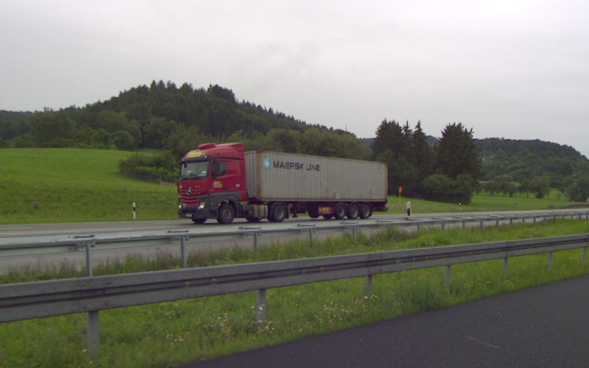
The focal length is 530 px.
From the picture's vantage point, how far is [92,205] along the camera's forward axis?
3171 centimetres

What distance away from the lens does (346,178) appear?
32.6 metres

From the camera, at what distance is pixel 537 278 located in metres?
10.0

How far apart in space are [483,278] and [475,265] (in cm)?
201

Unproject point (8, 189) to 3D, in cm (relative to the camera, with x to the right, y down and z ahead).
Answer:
(-1633, 32, 2973)

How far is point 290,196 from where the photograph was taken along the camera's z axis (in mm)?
28982

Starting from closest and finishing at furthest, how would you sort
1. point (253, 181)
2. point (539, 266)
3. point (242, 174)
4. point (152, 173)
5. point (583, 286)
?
point (583, 286) < point (539, 266) < point (242, 174) < point (253, 181) < point (152, 173)

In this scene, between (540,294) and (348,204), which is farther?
(348,204)

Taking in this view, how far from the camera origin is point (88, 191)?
33.2 m

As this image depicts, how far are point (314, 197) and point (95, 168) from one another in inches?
1297

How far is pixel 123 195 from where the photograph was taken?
113 ft

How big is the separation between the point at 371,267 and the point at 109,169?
53.5 meters

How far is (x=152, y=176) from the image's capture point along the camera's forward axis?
51.9 m

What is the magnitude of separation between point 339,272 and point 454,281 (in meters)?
3.06

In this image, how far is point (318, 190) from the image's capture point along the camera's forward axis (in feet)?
101

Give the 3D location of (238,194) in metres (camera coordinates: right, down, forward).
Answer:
(-2.78, 0.48, 26.17)

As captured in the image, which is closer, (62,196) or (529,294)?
(529,294)

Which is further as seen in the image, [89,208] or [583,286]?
[89,208]

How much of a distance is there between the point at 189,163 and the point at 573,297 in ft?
69.2

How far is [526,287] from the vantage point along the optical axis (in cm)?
922

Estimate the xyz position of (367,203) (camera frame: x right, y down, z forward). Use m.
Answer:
(4.75, 1.25, 34.32)

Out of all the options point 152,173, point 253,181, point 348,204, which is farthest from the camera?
point 152,173

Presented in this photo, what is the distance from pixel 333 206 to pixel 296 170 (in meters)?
3.80
